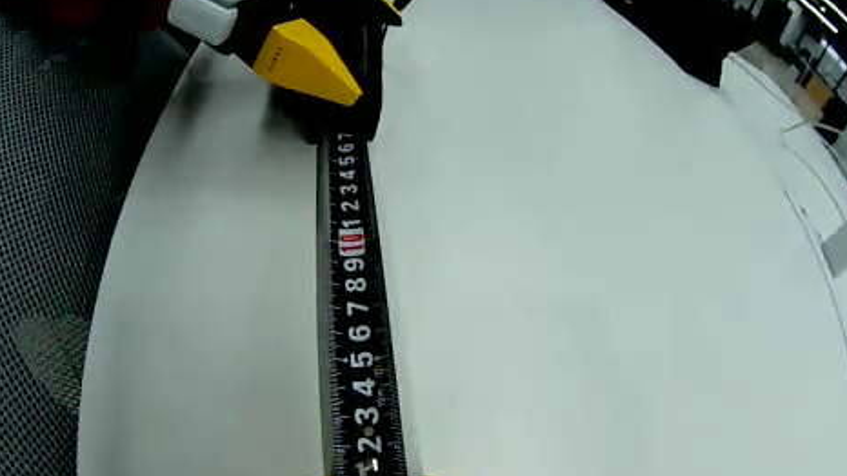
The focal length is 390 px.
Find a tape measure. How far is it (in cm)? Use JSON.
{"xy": [369, 471], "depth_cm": 10.8}
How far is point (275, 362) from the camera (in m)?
0.145
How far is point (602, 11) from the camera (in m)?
0.309
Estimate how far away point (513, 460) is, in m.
0.128
